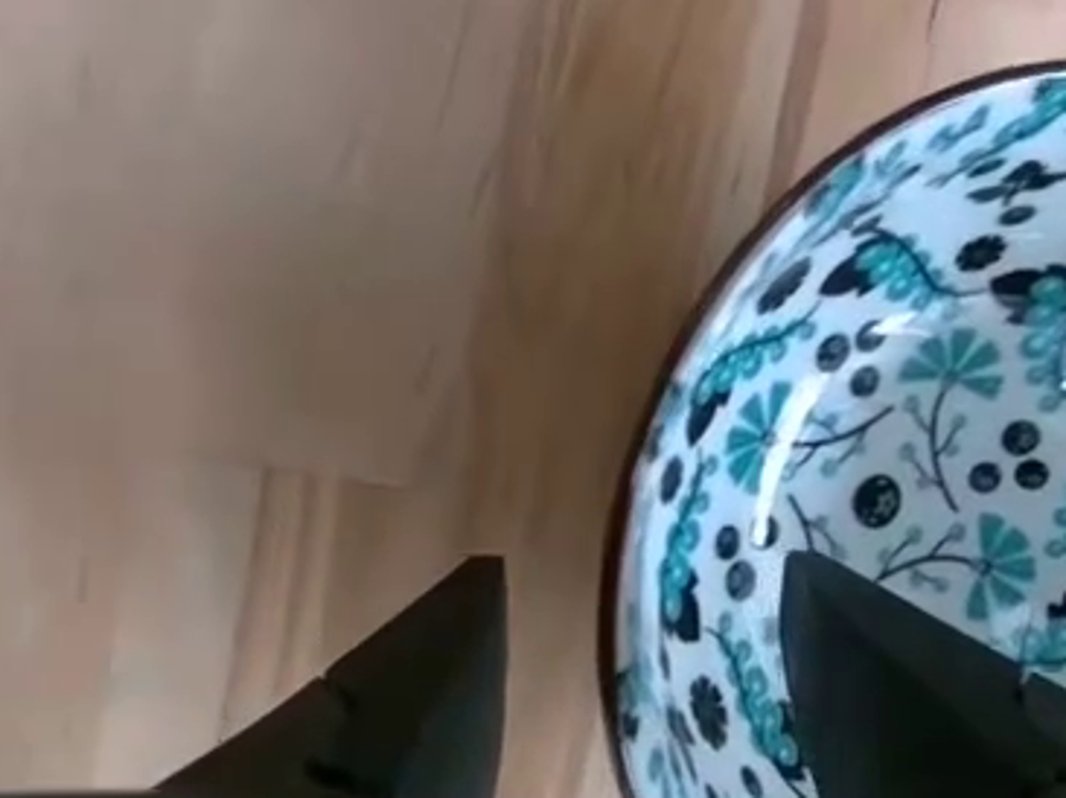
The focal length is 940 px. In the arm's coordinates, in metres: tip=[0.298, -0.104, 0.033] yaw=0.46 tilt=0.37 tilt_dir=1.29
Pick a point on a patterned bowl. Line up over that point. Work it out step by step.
Patterned bowl: pixel (1055, 388)
Where the gripper would land: (558, 519)
Gap right in the picture ~ 0.079 m
Gap up in the picture ~ 0.021 m
Picture right, in the arm's axes = (cos(yaw), sin(yaw)) = (cos(0.46), sin(0.46)) = (0.896, 0.444)
Picture up, in the arm's axes = (-sin(yaw), cos(yaw)) = (-0.444, 0.896)
Move = gap right * picture right + gap up * picture up = 0.079 * (0.896, 0.444) + 0.021 * (-0.444, 0.896) = (0.061, 0.054) m
Goal = tip + move = (0.298, -0.104) + (0.061, 0.054) = (0.359, -0.050) m
Length of the move = sqrt(0.061**2 + 0.054**2) = 0.081 m
Lined up before the move (within 0.02 m)? 0.081 >= 0.02, so no
